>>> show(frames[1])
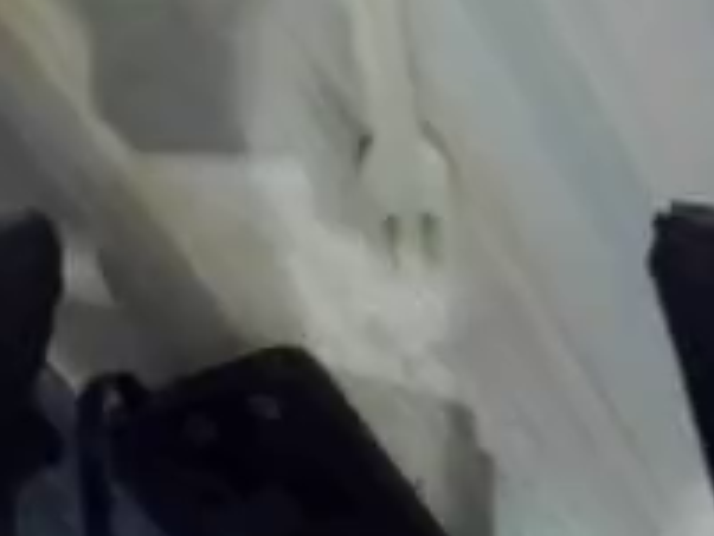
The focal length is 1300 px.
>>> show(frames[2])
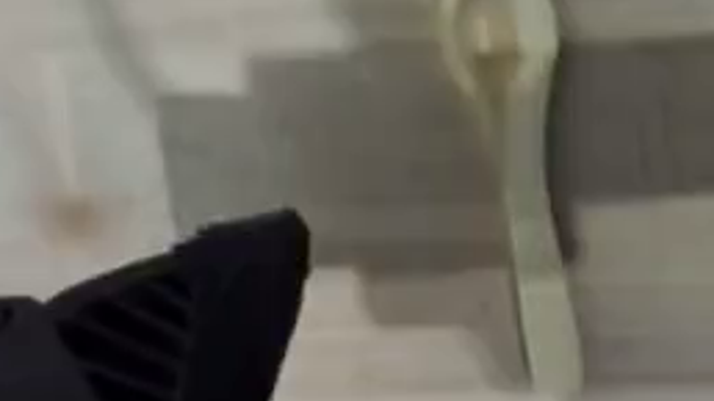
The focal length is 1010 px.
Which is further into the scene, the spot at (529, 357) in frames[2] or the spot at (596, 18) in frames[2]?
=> I'd go with the spot at (529, 357) in frames[2].
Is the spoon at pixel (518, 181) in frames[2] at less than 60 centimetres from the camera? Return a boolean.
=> True
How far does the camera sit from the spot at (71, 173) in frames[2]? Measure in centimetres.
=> Depth: 24.3 centimetres.
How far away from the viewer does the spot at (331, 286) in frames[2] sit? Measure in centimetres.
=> It's roughly 25.0 centimetres from the lens.
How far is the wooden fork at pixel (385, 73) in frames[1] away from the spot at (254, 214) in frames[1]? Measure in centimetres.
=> I'd say 5.4 centimetres.
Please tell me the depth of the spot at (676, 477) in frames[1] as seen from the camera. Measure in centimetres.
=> Maybe 34.5 centimetres.
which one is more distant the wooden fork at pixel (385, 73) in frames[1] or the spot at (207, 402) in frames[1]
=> I think the spot at (207, 402) in frames[1].
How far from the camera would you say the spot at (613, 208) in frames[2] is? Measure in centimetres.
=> I'd say 23.5 centimetres.
